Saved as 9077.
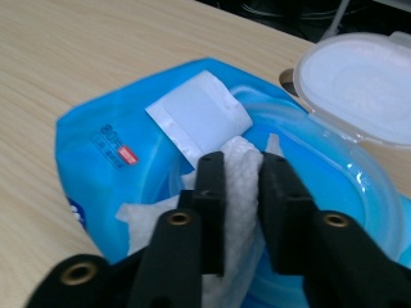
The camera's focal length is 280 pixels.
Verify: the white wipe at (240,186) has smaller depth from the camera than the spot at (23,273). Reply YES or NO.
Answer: YES
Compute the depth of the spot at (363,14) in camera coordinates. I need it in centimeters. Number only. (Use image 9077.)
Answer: 192.8
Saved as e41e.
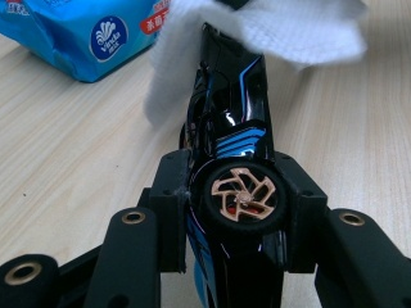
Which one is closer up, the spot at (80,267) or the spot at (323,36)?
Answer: spot at (80,267)
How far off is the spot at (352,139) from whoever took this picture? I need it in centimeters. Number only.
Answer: 16.6
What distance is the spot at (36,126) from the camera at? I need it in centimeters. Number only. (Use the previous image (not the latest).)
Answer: 21.6
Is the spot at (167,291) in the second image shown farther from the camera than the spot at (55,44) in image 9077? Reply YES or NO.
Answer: NO
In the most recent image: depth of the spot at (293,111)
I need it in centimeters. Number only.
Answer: 18.6
